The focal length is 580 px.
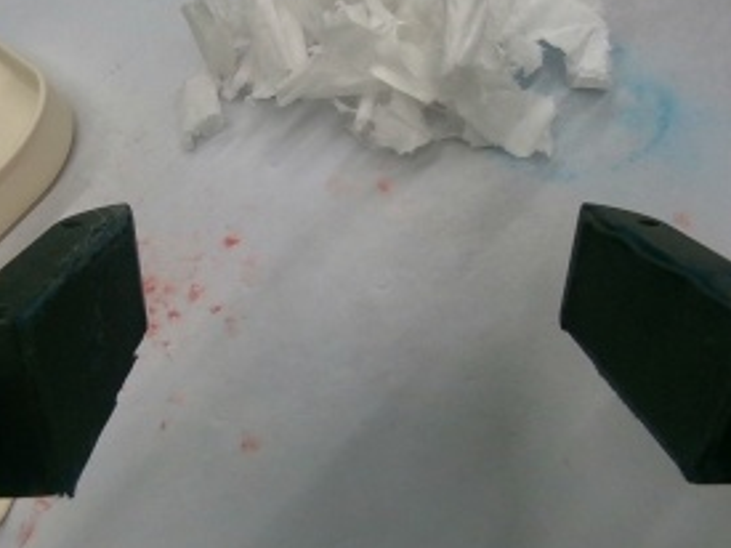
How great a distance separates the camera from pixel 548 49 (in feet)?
0.536

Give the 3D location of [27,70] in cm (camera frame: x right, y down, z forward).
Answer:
(-12.4, -7.5, 20.3)

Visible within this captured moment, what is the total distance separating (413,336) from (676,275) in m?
0.066

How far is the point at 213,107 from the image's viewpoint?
0.606 feet

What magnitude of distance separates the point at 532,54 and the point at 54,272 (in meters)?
0.133

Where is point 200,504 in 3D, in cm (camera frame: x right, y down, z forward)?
(-3.8, 5.2, 12.9)

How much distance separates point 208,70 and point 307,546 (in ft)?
0.497

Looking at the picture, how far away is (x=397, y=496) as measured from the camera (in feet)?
0.392

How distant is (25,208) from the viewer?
188mm

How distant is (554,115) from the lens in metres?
0.153

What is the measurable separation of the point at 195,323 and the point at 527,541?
0.310ft

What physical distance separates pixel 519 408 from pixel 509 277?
3.0 centimetres

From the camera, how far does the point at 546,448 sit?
0.384 ft

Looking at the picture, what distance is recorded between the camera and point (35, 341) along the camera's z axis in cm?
6.8

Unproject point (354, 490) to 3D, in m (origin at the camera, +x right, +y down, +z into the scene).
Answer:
(-0.002, 0.046, 0.122)

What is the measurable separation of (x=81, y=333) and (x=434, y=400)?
7.5 cm

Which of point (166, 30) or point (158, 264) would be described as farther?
point (166, 30)

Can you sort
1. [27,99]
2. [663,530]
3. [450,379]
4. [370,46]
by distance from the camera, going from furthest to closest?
[27,99] → [370,46] → [450,379] → [663,530]

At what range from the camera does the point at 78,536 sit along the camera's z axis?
132mm

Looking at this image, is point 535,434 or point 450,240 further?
point 450,240

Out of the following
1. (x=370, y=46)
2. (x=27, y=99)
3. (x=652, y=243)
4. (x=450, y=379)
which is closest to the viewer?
(x=652, y=243)

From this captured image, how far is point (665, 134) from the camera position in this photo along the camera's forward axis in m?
0.144
